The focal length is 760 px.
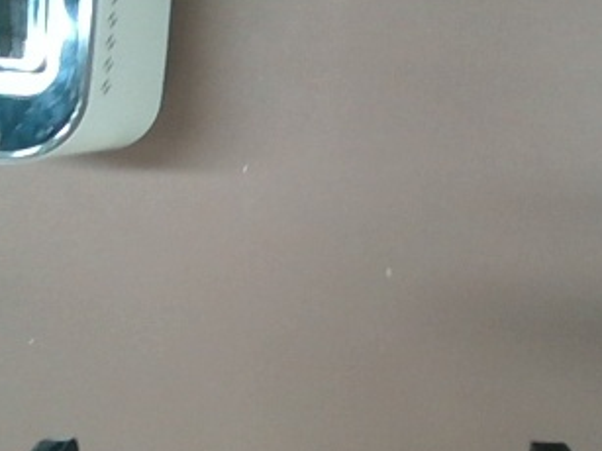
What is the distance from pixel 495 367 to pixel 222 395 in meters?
0.222

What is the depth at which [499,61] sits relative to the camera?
0.572 meters

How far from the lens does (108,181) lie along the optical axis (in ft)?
2.017

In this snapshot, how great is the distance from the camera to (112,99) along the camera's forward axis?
18.57 inches

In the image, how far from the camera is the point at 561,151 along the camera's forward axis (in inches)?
22.70

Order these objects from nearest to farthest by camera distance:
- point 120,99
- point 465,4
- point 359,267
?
point 120,99 < point 465,4 < point 359,267

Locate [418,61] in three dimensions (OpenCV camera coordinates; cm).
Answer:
(9.1, -12.6, 57.7)

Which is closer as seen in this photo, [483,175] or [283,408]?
[483,175]

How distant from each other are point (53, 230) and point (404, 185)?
284 mm

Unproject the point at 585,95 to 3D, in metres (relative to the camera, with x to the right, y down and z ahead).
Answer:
(0.219, -0.101, 0.569)

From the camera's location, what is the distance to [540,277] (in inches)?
23.30

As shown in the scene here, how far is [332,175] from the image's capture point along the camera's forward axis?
0.596 meters

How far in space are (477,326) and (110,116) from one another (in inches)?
12.70

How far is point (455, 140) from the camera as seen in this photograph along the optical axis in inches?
22.95

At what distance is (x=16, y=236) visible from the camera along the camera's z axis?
62.9 cm

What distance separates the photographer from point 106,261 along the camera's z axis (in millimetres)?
624

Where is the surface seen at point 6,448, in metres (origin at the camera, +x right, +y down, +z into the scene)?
(-0.245, 0.185, 0.656)

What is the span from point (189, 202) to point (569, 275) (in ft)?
1.006

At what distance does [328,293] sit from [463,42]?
0.732 ft

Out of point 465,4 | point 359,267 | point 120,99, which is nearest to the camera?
point 120,99

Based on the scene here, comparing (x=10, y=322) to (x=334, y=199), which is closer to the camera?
(x=334, y=199)

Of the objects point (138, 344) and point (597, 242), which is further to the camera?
point (138, 344)

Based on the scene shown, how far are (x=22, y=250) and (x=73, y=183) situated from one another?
0.070 m
